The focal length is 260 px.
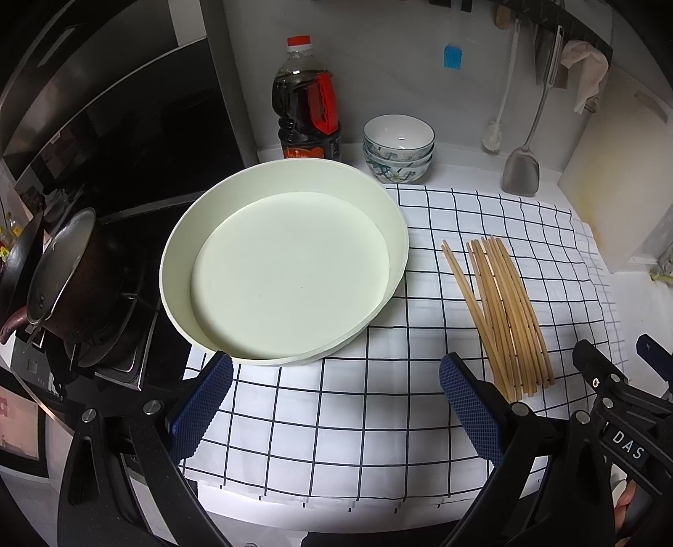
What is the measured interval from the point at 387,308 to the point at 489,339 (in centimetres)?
13.4

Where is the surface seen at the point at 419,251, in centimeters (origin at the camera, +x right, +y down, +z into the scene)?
(11.4, -4.2, 34.4)

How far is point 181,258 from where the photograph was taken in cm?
29.7

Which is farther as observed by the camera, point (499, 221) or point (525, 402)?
point (499, 221)

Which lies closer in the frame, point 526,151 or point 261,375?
point 261,375

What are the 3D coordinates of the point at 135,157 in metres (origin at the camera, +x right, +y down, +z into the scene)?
(-0.392, -0.241, 0.346)

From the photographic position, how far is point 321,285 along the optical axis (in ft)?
0.973

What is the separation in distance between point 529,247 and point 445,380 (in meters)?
0.380

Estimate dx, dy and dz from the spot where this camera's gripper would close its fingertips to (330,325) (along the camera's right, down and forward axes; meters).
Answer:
(-0.006, 0.012, 0.140)

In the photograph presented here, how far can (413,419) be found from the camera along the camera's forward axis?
0.765 feet

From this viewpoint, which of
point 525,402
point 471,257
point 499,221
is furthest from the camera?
point 499,221

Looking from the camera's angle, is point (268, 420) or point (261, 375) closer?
point (268, 420)

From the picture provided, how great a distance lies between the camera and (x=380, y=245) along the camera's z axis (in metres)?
0.324

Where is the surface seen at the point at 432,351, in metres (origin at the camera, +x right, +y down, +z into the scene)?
(0.109, 0.079, 0.272)

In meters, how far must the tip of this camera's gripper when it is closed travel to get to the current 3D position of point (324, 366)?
0.151

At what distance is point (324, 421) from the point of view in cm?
23.7

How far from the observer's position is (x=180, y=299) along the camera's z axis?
0.268m

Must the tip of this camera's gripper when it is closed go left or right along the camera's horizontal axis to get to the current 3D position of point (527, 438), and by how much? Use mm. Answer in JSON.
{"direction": "right", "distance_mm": 55}

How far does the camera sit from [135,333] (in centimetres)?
27.7

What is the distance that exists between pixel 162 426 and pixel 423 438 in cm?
24.7

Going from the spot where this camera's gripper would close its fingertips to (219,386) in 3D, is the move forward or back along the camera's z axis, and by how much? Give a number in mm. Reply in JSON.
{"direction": "back", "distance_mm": 40}

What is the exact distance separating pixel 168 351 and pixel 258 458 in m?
0.182

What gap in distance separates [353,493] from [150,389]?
0.280m

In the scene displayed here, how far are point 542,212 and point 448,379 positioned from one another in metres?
0.462

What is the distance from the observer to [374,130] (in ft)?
1.213

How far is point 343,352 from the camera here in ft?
0.910

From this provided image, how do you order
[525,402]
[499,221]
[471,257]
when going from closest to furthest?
[525,402] → [471,257] → [499,221]
